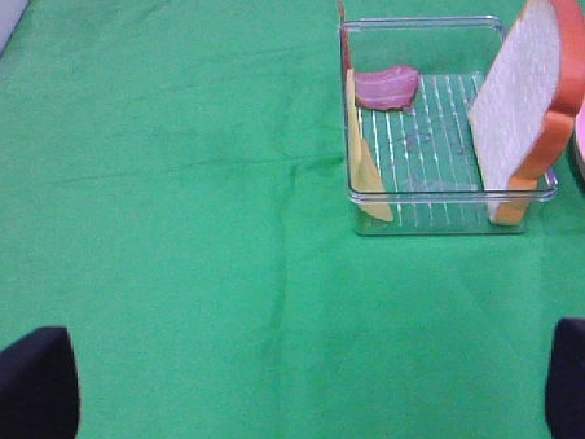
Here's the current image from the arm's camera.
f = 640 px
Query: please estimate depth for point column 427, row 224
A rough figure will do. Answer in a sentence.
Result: Along the camera's viewing axis, point column 427, row 224 is 44 centimeters out.
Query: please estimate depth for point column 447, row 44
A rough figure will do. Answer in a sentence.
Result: Along the camera's viewing axis, point column 447, row 44 is 53 centimeters out.
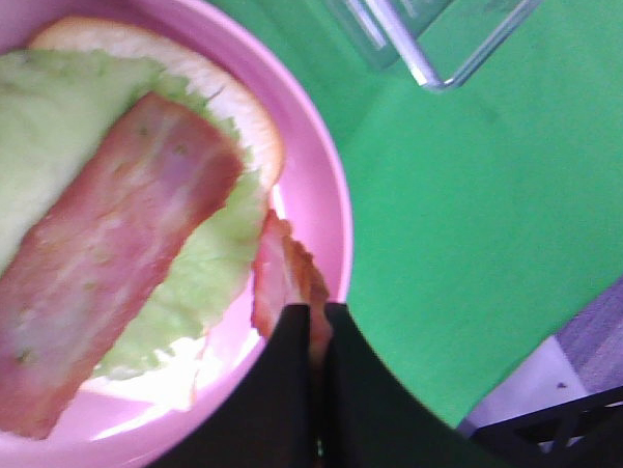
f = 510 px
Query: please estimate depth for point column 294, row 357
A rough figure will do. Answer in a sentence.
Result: Along the camera's viewing axis, point column 294, row 357 is 9 centimeters out.
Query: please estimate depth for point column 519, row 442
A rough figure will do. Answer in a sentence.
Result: Along the camera's viewing axis, point column 519, row 442 is 54 centimeters out.
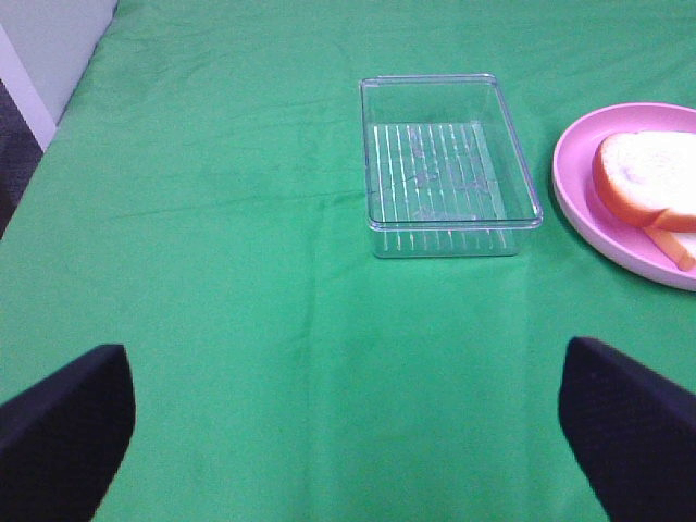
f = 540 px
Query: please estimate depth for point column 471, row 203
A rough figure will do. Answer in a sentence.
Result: Along the camera's viewing axis, point column 471, row 203 is 48 centimeters out.
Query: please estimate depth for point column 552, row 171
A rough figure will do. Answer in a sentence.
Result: Along the camera's viewing axis, point column 552, row 171 is 47 centimeters out.
